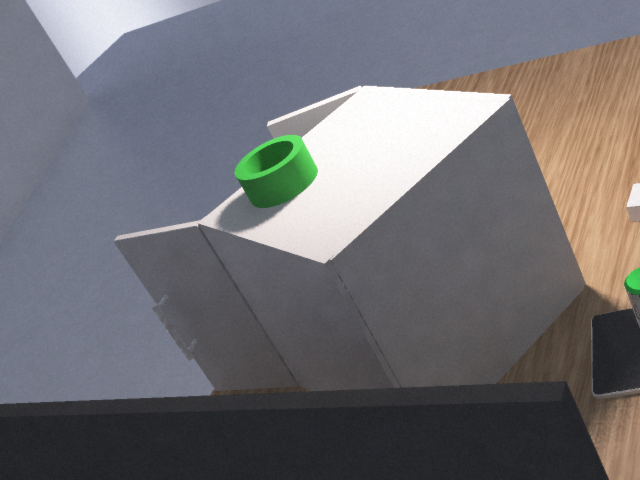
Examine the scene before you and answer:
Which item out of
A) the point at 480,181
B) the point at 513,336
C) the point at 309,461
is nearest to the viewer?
the point at 309,461

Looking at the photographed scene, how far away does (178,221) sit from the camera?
13.307 ft

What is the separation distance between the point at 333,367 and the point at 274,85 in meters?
3.71

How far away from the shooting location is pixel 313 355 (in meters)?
1.35

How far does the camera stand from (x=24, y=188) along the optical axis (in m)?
5.20

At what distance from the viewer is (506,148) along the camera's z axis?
4.065 feet

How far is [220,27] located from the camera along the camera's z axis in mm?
6260

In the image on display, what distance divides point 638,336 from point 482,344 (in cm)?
20.2

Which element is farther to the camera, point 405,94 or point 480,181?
point 405,94

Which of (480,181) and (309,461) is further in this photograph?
(480,181)

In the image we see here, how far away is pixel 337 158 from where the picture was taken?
1313 mm

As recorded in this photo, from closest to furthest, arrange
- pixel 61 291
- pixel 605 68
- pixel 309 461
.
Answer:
pixel 309 461
pixel 605 68
pixel 61 291

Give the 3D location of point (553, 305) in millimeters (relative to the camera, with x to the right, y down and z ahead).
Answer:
(331, 93, 1347)

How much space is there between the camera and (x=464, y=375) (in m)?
1.26

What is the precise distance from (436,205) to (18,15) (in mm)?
5186

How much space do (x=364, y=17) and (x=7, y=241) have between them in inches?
86.82

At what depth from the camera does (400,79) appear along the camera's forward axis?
421.9cm

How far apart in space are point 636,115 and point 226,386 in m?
0.86

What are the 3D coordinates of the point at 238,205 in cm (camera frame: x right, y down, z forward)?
(-11.4, -4.8, 133.4)

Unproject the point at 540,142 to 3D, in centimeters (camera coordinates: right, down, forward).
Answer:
(41.1, -18.2, 176.9)

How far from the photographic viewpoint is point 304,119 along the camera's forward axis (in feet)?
4.97

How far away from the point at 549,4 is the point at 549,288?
3.10 metres
